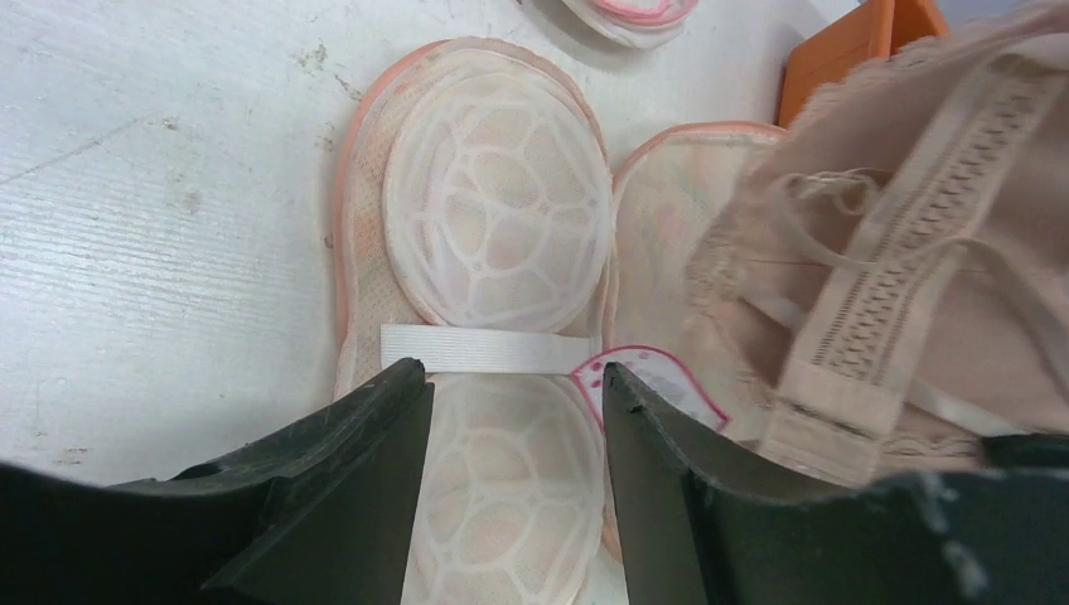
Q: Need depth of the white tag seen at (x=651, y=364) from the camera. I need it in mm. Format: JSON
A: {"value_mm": 350}
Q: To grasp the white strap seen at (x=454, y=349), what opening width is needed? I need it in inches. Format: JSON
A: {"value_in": 0.9}
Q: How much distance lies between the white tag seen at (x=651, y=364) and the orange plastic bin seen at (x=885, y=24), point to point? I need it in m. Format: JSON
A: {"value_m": 0.341}
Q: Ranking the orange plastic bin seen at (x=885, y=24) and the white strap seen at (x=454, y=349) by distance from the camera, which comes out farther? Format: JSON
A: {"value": "orange plastic bin"}
